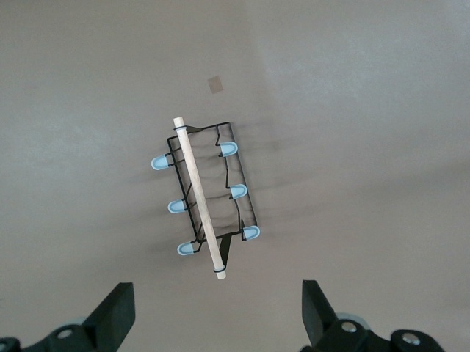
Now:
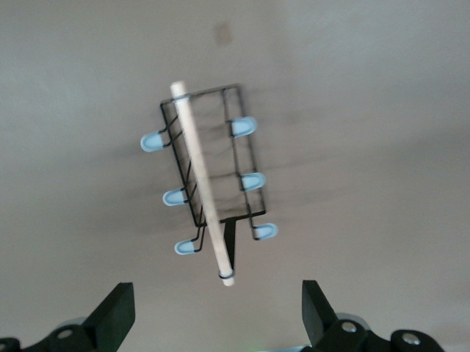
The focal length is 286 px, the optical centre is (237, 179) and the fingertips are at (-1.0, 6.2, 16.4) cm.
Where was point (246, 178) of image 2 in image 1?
[233, 188]
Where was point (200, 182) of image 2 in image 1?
[195, 190]
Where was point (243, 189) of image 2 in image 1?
[231, 198]
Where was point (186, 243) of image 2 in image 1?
[186, 245]
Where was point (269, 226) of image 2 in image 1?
[255, 228]
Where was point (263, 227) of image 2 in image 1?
[249, 229]
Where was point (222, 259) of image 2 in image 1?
[215, 254]
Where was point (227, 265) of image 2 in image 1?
[219, 261]
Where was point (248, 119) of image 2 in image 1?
[233, 143]
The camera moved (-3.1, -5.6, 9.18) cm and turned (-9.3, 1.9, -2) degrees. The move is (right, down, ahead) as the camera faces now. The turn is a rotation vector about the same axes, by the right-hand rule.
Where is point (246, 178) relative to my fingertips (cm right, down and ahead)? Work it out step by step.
Same point in image 1: (233, 188)
Lens distortion: small
Corrected for the turn = (233, 188) rotated by (9.3, -1.9, 2) degrees = (224, 141)
Disparity in y = 141 − 178 = -37 px
Pixels from centre = 141 − 179 = -38 px
Depth = (focal length × move down − pixels from centre × move ahead) / disparity = (286 × (-5.6) − (-38) × 9.18) / (-37) = (-1601.6 − (-348.84)) / (-37) = -1252.76 / (-37) = 33.9 cm
Right of the camera = (x − centre x) × depth / focal length = (246 − 237) × 33.9 / 286 = 1.1 cm
Down from the camera = (y − centre y) × depth / focal length = (178 − 179) × 33.9 / 286 = -0.1 cm
From the fingertips = (right, down, depth) − fingertips = (1.1, -0.1, 33.9) − (-1.0, 6.2, 16.4) = (2.1, -6.3, 17.5) cm
Would closing now pinch that exact spot? no
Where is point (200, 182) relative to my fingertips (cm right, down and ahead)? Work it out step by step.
Same point in image 1: (195, 190)
Lens distortion: small
Corrected for the turn = (195, 190) rotated by (9.3, -1.9, 2) degrees = (185, 142)
Disparity in y = 142 − 182 = -40 px
Pixels from centre = 142 − 179 = -37 px
Depth = (focal length × move down − pixels from centre × move ahead) / disparity = (286 × (-5.6) − (-37) × 9.18) / (-40) = (-1601.6 − (-339.66)) / (-40) = -1261.94 / (-40) = 31.5 cm
Right of the camera = (x − centre x) × depth / focal length = (200 − 237) × 31.5 / 286 = -4.1 cm
Down from the camera = (y − centre y) × depth / focal length = (182 − 179) × 31.5 / 286 = 0.3 cm
From the fingertips = (right, down, depth) − fingertips = (-4.1, 0.3, 31.5) − (-1.0, 6.2, 16.4) = (-3.1, -5.9, 15.1) cm
Would closing now pinch that exact spot? no
